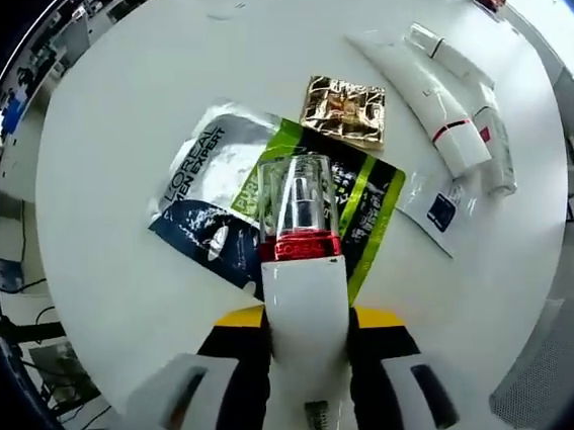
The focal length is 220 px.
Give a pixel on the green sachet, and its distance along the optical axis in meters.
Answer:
[367, 203], 0.133 meters

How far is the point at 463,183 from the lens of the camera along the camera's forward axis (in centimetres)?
13.2

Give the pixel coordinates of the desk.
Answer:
(127, 119)

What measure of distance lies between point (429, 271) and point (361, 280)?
0.174 feet

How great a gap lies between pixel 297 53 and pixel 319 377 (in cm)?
25.2

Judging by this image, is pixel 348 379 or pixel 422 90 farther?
pixel 422 90

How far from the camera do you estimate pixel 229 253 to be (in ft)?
0.436

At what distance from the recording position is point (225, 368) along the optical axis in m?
0.057

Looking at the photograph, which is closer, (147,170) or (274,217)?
(274,217)

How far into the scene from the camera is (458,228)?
0.126 m

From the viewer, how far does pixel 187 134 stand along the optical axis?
0.154 meters

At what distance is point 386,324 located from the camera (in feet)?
0.260

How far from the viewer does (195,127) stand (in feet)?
0.507

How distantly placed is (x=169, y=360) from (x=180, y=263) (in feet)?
0.278

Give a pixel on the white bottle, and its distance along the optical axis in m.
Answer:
(305,307), 0.089 m

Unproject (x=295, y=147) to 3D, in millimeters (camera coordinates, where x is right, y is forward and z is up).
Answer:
(5, 143, 47)

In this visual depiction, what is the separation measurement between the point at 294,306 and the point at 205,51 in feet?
0.858

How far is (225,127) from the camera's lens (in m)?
0.151

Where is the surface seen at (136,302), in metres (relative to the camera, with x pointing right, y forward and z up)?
(-0.124, 0.132, -0.071)

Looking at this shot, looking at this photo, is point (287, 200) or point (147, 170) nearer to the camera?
point (287, 200)
